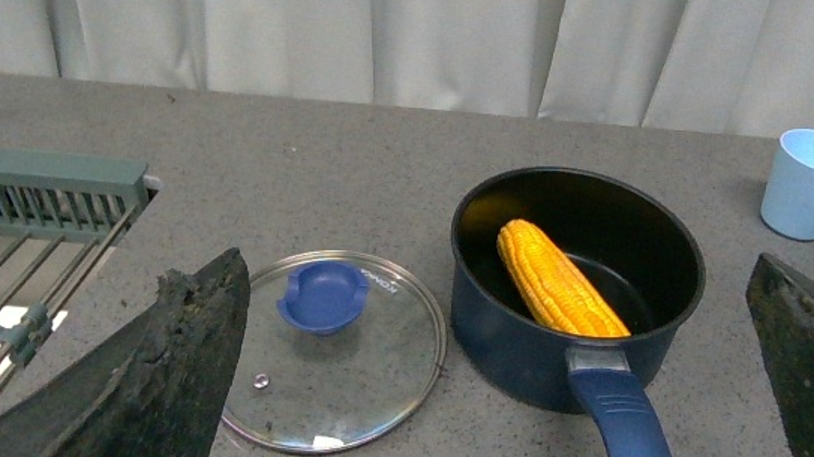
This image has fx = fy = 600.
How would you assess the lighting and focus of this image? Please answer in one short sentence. The lighting is fairly even and the scene is reasonably clear, although fine detail is somewhat soft.
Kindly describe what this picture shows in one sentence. The picture shows a grey speckled surface on which a dark blue pot containing a yellow ear of corn stands beside a glass lid, with a light blue cup to the right, part of a rack at the left, and a pale curtain behind.
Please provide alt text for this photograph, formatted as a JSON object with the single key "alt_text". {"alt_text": "A dark blue pot holding an ear of yellow corn stands on a grey speckled surface beside a glass lid with a blue knob, with dark gripper fingers at the left and right edges."}
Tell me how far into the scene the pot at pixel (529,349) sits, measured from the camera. Roughly 359mm.
